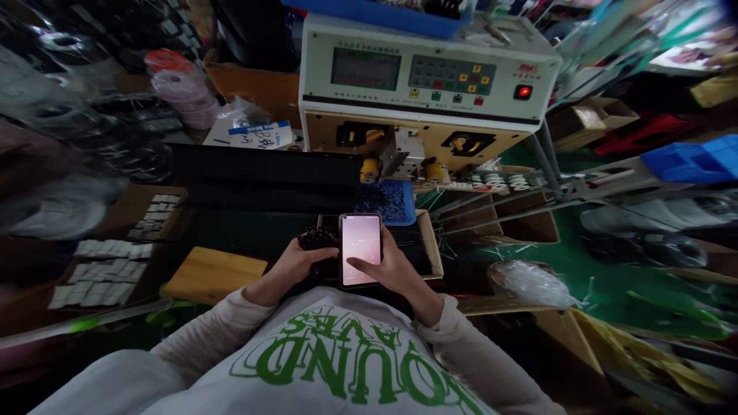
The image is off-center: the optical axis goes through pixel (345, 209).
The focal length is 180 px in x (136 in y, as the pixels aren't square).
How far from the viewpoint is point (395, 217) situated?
1.808 feet

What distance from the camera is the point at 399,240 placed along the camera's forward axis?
0.74m

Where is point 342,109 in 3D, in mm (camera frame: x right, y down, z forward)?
(-5, -231, 315)

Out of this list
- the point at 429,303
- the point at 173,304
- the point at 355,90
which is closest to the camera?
the point at 429,303

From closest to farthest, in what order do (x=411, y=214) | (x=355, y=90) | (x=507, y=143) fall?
(x=355, y=90)
(x=507, y=143)
(x=411, y=214)

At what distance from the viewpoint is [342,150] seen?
41.3 cm

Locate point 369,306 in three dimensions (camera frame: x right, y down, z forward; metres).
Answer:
(0.037, 0.198, 0.278)

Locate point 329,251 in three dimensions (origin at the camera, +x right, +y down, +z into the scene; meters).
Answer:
(-0.025, 0.086, 0.278)

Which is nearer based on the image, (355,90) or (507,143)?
(355,90)

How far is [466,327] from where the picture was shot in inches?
9.48

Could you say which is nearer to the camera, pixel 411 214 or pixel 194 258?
pixel 411 214

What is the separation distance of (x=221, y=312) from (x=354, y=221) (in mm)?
252

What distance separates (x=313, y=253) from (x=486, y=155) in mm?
474

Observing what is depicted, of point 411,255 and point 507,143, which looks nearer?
point 507,143

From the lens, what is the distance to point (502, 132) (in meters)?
0.34

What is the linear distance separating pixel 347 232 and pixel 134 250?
136.9cm

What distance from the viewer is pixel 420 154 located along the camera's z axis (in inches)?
13.11

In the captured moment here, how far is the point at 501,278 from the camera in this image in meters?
1.09

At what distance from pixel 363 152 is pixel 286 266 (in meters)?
0.35

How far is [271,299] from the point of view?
266mm

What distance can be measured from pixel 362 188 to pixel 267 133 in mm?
385

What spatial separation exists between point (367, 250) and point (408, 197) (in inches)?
12.82

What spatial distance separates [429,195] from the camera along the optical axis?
1202mm
